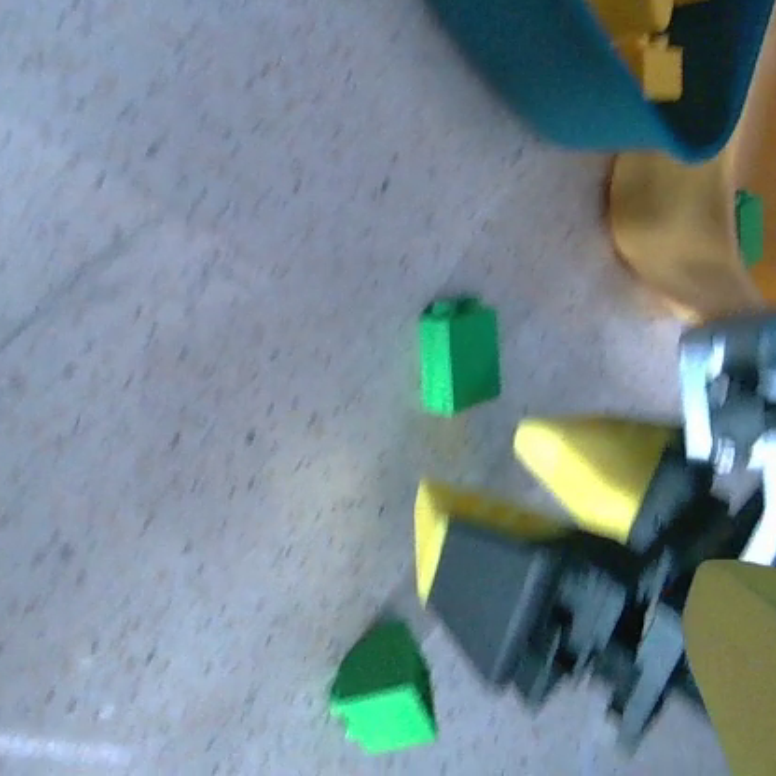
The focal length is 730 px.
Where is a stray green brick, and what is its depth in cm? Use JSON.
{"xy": [748, 206], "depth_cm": 40.5}
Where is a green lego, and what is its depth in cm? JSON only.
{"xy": [457, 329], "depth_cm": 28.1}
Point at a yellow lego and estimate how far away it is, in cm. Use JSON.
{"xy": [657, 62], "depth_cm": 29.4}
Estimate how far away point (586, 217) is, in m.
0.36
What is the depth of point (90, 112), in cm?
19.9
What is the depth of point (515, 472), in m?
0.34
